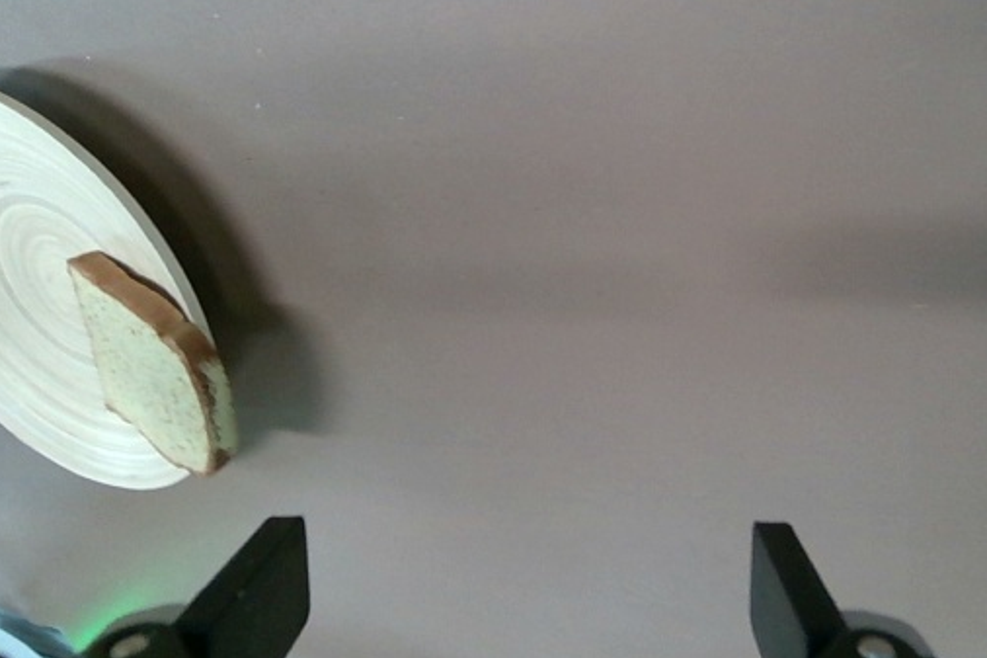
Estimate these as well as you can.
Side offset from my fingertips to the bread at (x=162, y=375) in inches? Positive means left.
9.0
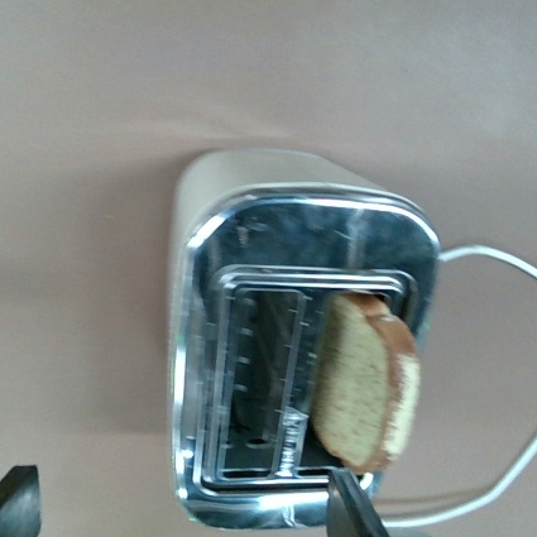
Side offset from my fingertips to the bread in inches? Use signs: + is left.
-3.7
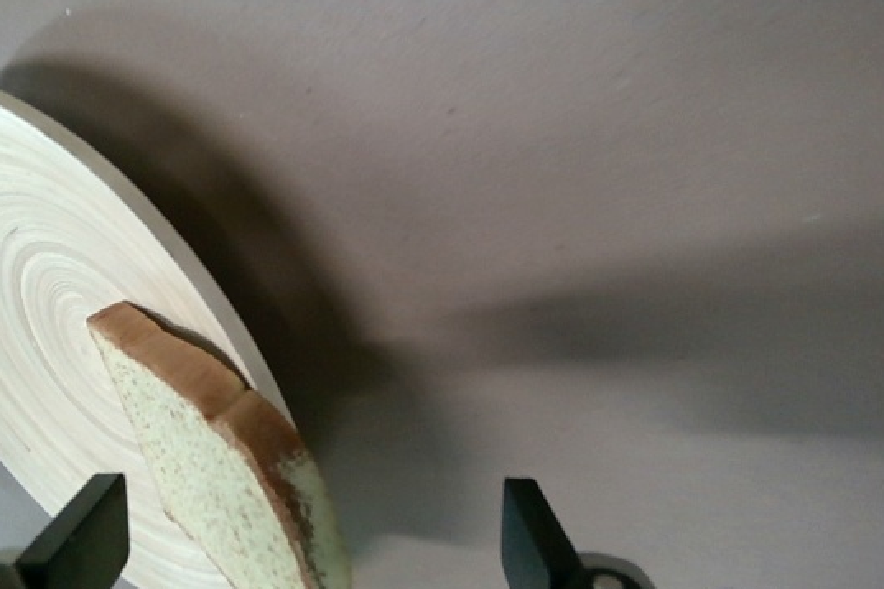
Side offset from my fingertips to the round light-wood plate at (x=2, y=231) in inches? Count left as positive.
6.4
